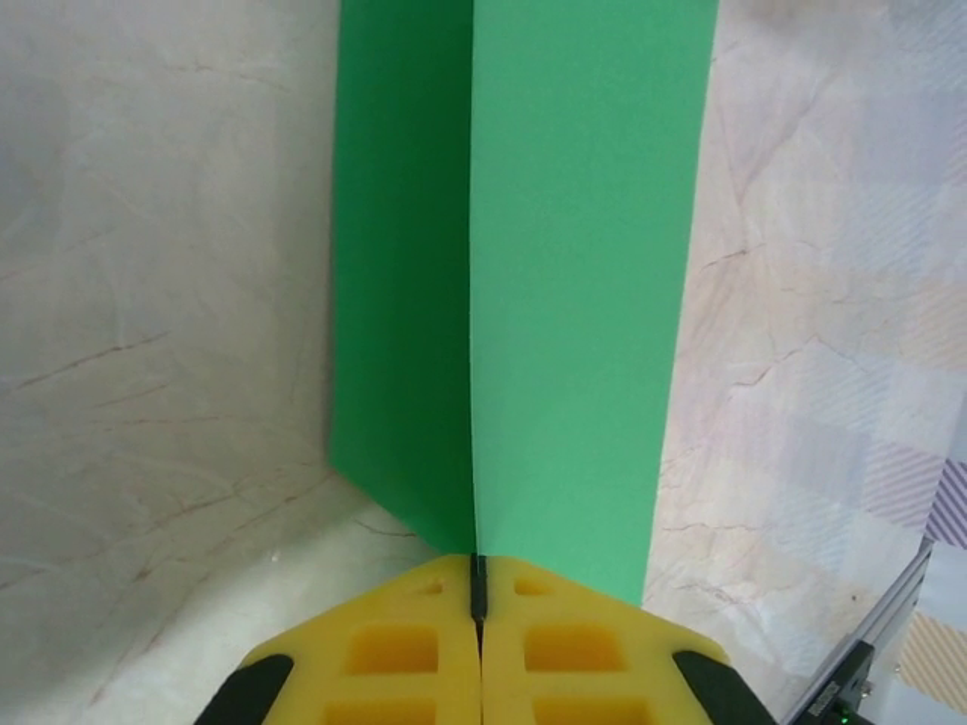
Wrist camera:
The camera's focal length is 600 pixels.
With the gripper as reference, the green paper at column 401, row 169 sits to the left.
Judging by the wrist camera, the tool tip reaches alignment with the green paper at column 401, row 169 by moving up.
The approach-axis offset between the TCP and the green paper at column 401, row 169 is 1.9 centimetres.
